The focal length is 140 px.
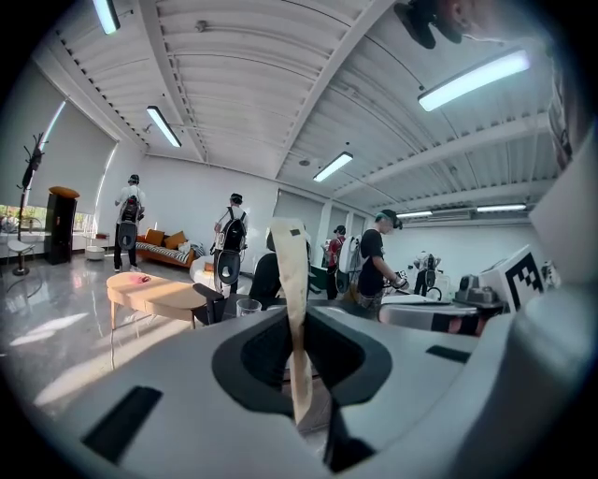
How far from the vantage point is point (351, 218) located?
480.0 centimetres

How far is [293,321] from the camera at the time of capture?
0.313ft

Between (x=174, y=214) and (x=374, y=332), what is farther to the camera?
(x=174, y=214)

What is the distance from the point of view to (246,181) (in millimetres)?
3540

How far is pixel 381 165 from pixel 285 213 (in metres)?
2.736

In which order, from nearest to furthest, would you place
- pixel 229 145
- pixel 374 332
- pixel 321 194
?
1. pixel 374 332
2. pixel 229 145
3. pixel 321 194

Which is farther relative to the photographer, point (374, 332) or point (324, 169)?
point (324, 169)

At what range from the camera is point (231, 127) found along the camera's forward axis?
2026 mm

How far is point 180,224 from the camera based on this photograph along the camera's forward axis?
2929 mm

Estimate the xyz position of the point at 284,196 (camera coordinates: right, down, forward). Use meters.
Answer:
(-0.426, -1.249, 4.032)

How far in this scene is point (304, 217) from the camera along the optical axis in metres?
4.260

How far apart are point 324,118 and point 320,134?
35.0 cm

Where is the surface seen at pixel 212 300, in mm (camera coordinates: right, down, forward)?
(-515, 367, 725)

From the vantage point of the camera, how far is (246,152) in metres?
2.776

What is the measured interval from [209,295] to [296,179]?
145.78 inches

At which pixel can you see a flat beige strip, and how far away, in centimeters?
(290,262), 10.0 centimeters

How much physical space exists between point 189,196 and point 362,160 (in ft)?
13.509

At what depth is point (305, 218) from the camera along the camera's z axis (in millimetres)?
4276
